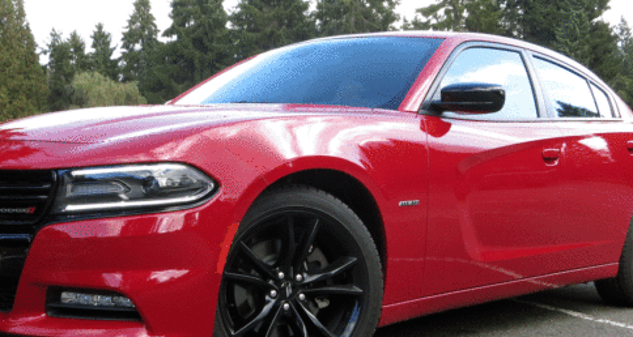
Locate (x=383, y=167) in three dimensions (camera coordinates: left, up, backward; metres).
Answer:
(-0.27, 0.00, -3.25)

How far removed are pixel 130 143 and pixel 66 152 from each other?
0.70 ft

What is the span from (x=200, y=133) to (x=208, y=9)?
207 feet

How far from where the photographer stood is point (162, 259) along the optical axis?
259 centimetres

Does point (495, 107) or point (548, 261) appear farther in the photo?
point (548, 261)

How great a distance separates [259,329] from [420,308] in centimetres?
90

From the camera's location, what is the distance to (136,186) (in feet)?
8.53

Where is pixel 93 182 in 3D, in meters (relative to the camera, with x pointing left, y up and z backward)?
(0.73, -0.04, -2.58)

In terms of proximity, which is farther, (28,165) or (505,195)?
(505,195)

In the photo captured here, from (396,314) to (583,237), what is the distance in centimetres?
156

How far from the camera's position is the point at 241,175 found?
2771mm

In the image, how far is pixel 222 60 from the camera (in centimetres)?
6313

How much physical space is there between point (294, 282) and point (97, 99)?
53.4 metres

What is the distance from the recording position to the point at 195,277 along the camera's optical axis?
8.70 feet

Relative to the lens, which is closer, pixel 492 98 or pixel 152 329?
pixel 152 329

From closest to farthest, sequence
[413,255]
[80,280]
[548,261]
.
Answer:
[80,280] < [413,255] < [548,261]

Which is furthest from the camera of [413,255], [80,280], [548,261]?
[548,261]

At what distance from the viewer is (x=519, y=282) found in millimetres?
4069

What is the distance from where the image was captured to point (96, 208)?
8.40 ft

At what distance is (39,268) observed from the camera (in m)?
2.56

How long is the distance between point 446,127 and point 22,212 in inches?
74.3

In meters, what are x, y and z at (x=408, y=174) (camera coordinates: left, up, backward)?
(-0.38, -0.03, -3.35)

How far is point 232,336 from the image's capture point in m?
2.81
